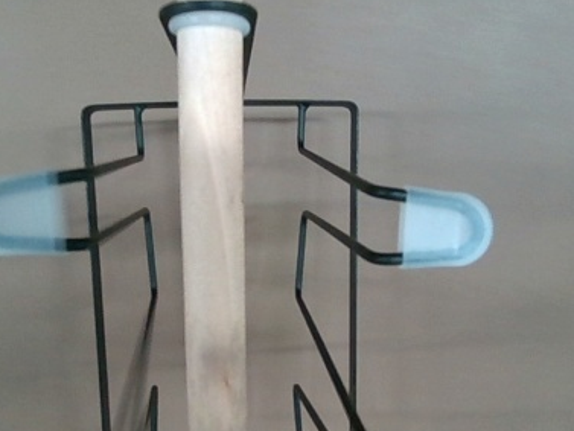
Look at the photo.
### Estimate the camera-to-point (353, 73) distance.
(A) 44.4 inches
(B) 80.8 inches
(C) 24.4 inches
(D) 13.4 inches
D

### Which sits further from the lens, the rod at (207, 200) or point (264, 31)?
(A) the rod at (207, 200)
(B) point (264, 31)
B

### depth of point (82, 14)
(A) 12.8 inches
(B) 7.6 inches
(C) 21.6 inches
A

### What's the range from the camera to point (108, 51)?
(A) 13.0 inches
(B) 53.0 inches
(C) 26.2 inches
A

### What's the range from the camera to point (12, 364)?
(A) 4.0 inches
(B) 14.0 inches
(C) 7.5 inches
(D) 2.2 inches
B

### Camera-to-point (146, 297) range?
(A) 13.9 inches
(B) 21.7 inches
A

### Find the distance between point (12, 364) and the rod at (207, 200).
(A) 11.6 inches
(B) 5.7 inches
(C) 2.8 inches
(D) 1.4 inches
A

